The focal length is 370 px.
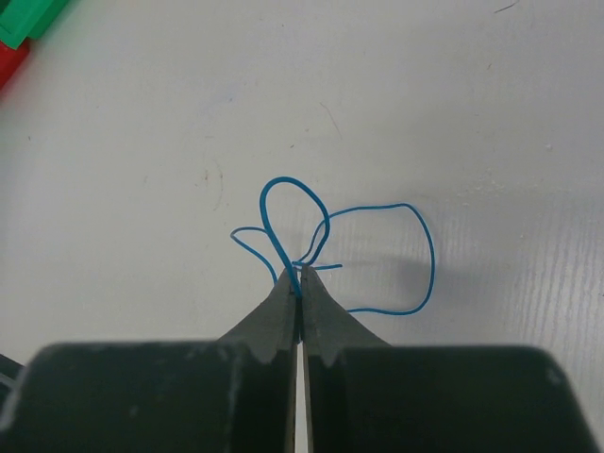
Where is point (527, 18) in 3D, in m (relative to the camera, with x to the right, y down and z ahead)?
(0.131, -0.125, 0.213)

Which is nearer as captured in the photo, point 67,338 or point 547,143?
point 547,143

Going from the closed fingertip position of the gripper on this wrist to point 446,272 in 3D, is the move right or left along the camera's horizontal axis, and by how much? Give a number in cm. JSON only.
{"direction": "right", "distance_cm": 8.9}

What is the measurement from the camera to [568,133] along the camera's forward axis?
0.655 feet

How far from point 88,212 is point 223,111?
197 mm

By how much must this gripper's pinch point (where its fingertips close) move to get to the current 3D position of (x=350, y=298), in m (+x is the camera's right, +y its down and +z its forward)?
(0.034, 0.028, 0.100)

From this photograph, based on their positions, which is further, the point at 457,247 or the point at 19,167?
the point at 19,167

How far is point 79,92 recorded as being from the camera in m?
0.416

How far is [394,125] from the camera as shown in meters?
0.245

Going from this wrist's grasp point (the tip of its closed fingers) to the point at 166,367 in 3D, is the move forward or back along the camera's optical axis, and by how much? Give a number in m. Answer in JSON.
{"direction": "back", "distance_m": 0.117}

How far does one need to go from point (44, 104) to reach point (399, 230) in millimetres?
462

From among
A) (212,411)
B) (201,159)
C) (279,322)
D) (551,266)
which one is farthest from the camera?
(201,159)

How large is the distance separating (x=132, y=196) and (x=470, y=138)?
303 mm

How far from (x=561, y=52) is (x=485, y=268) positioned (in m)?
0.128

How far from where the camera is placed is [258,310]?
3.91 inches

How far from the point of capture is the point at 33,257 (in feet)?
1.424

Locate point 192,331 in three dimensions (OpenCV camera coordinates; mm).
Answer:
(-94, 85, 312)

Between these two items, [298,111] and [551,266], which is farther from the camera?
[298,111]

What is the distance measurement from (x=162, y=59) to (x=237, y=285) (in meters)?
0.234

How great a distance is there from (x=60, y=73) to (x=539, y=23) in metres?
0.488

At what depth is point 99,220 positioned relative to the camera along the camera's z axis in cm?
38.1

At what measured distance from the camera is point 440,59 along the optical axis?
0.234 metres

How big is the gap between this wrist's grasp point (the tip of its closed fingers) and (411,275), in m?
0.109

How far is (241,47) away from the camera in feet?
1.021

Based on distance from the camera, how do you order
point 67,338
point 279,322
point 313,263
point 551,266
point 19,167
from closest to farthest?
point 279,322 < point 551,266 < point 313,263 < point 67,338 < point 19,167

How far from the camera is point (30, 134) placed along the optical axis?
45.8 cm

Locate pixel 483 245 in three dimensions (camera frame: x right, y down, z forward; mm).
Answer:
(106, 8, 215)
